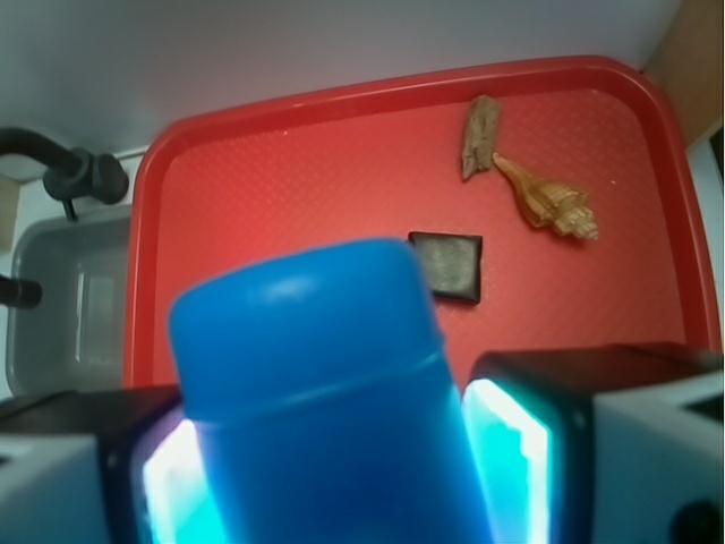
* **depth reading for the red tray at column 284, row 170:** 303mm
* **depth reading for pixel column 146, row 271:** 297mm
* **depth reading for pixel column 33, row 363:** 330mm
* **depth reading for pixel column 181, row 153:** 321mm
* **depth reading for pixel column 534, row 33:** 246mm
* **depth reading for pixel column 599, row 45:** 250mm
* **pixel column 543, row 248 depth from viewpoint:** 256mm
